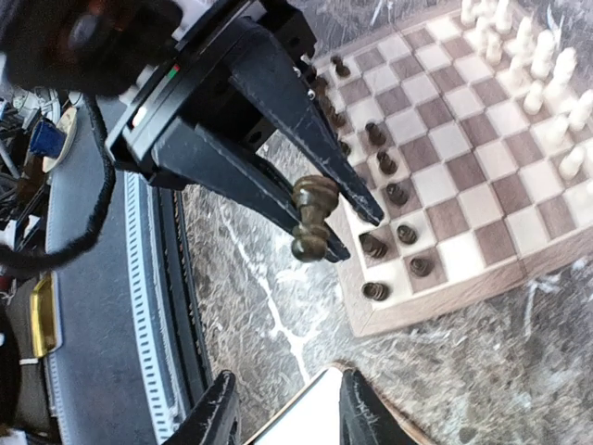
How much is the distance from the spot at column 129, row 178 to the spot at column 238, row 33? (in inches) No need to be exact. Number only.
18

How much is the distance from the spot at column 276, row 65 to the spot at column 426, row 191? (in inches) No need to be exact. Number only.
7

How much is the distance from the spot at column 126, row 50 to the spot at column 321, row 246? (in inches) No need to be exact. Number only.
3

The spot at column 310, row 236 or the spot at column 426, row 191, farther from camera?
spot at column 426, row 191

